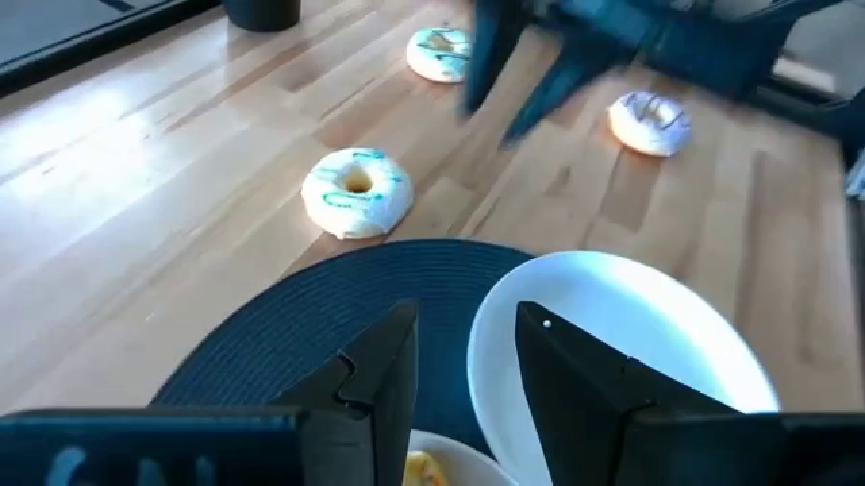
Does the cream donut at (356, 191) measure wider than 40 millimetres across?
Yes.
